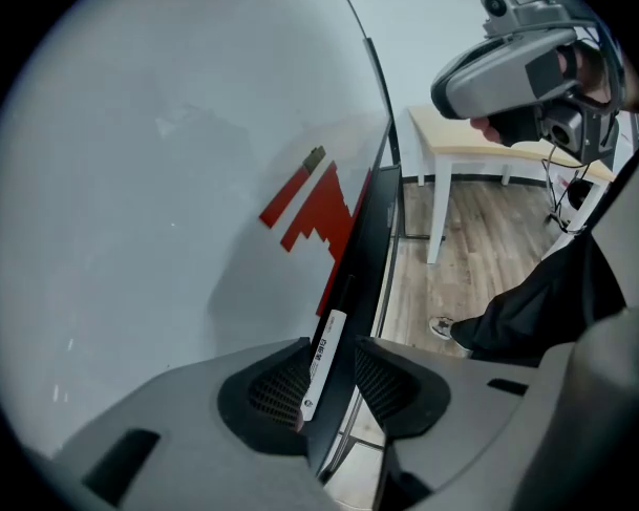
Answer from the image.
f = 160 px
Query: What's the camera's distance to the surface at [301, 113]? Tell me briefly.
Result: Depth: 10.0 centimetres.
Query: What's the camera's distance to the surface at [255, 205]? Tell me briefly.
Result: Depth: 8.2 centimetres.
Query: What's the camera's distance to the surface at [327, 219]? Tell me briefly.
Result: Depth: 14.8 centimetres.
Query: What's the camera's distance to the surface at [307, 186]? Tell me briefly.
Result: Depth: 11.8 centimetres.
